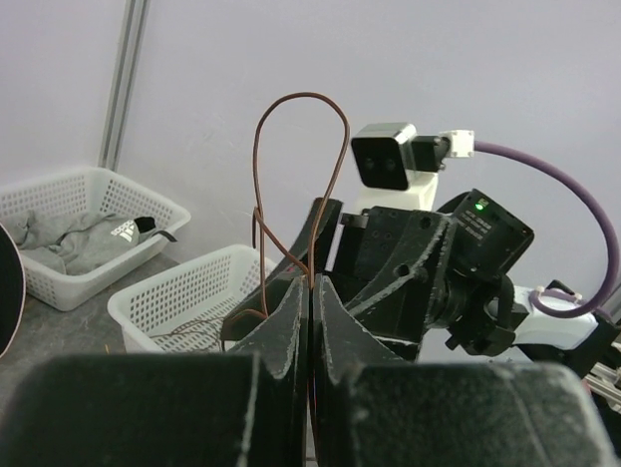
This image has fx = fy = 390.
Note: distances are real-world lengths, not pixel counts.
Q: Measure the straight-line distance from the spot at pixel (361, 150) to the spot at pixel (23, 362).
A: 57.0 cm.
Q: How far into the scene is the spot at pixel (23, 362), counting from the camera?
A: 54.5 cm.
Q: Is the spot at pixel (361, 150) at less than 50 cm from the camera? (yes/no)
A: Yes.
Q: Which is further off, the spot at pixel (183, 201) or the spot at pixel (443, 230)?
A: The spot at pixel (183, 201).
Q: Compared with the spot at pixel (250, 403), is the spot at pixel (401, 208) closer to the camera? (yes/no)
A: No.
